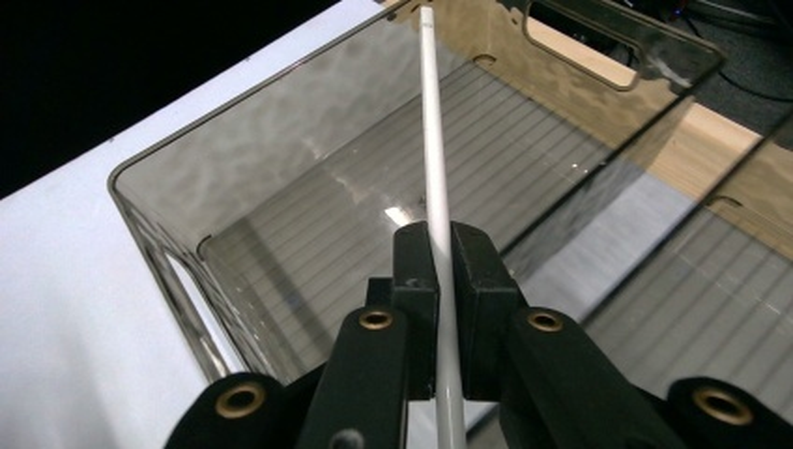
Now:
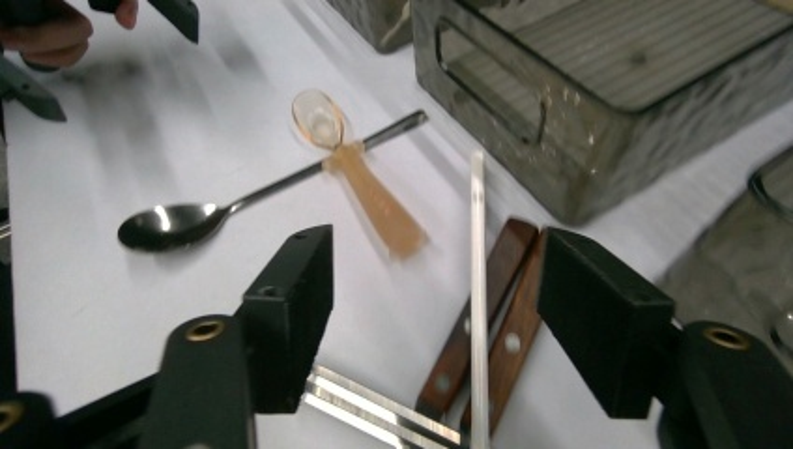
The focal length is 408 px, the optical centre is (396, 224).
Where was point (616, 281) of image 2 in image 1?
on the gripper
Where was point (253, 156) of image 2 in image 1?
out of view
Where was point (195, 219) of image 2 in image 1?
out of view
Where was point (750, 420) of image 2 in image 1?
on the gripper
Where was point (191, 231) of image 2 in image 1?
out of view
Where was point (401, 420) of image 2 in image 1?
out of view
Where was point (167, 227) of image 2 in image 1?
out of view
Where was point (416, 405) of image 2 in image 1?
out of view
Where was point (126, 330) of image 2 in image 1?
out of view
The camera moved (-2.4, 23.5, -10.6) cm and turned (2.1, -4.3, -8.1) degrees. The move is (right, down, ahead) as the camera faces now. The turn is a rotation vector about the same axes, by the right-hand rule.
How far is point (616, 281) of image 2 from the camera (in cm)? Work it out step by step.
In image 1: it moves with the camera, so can't triangulate
Depth ≈ 7.6 cm
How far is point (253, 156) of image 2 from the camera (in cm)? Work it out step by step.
In image 1: out of view, so can't triangulate
Depth ≈ 25.5 cm
